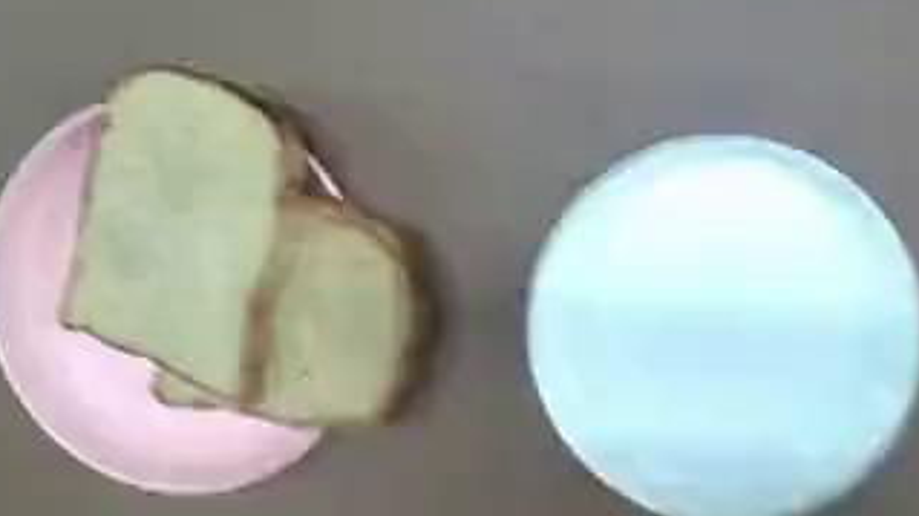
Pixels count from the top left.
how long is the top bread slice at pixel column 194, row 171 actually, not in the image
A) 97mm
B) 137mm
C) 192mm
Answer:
B) 137mm
